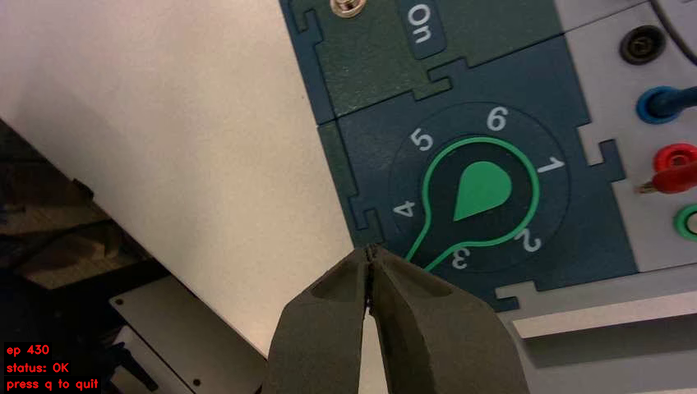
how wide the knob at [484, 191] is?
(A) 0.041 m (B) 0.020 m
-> B
